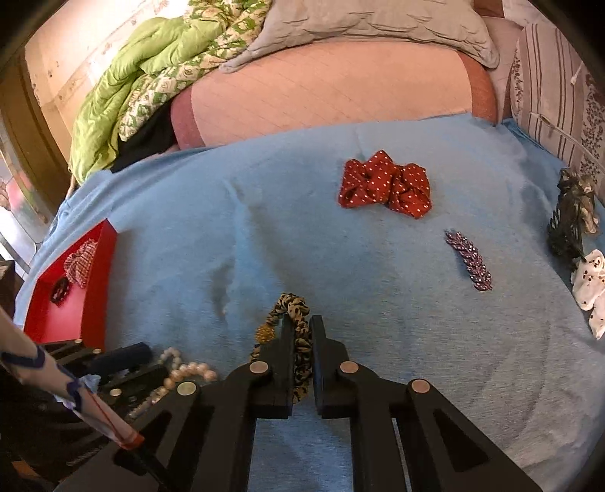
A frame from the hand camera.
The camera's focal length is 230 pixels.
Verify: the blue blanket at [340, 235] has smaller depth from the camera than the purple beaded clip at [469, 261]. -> nope
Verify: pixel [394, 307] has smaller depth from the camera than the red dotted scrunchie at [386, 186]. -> yep
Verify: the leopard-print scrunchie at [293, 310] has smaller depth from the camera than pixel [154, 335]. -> yep
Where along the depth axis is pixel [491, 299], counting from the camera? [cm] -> 12.8cm, roughly.
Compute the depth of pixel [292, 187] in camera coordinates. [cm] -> It's about 26.1cm away.
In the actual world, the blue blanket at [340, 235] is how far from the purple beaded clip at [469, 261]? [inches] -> Looks like 4.4in.
